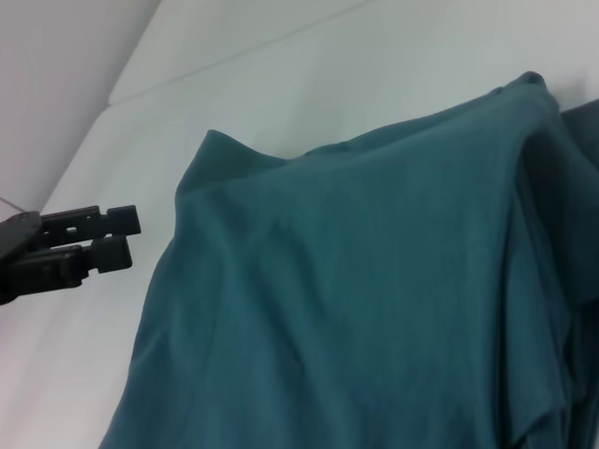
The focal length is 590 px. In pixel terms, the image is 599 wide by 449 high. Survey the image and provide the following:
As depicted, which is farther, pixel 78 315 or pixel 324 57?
pixel 78 315

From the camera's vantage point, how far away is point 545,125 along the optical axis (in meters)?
0.227

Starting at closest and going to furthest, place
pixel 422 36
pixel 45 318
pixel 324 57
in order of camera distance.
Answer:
pixel 422 36, pixel 324 57, pixel 45 318

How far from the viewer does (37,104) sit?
814mm

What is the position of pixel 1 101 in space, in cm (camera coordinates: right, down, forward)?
(-38.8, -16.0, 78.5)

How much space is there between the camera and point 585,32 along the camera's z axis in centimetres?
29.1

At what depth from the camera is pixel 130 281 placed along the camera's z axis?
19.53 inches

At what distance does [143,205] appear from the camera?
0.559 m

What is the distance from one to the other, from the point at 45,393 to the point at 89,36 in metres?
0.542

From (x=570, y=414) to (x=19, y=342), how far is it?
554mm

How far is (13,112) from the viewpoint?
0.795 metres

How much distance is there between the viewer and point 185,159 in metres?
0.545

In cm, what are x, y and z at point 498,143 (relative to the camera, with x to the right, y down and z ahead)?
(7.6, -3.1, 22.9)

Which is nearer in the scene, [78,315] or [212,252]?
[212,252]

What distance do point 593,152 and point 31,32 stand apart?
76.9 cm

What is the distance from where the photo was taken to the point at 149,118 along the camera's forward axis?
672 mm

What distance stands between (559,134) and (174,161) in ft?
1.291

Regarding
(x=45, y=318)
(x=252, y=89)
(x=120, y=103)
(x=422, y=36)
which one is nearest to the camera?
(x=422, y=36)

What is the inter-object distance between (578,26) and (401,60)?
11.6 cm

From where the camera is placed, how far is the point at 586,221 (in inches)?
8.78

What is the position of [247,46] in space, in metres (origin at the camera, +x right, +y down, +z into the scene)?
(-0.050, -0.171, 0.577)

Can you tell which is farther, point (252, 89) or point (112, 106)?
point (112, 106)

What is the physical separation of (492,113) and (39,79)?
28.69 inches
